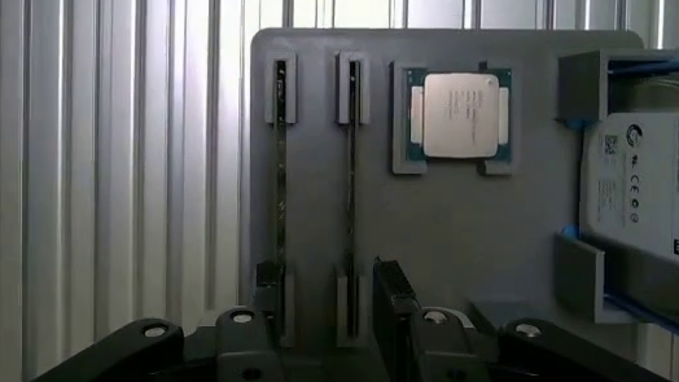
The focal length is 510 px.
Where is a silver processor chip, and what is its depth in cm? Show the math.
Pixel: (460, 102)
Opposite edges: (459, 72), (461, 157)
Size in pixels = sqrt((461 - 459)^2 + (157 - 72)^2) = 85 px
Real size ≈ 4.2 cm
Distance = focal length * real size / size in pixels = 510 * 4.2 / 85 = 25.2 cm
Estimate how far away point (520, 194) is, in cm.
26.7
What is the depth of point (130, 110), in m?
0.279
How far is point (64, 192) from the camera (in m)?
0.280
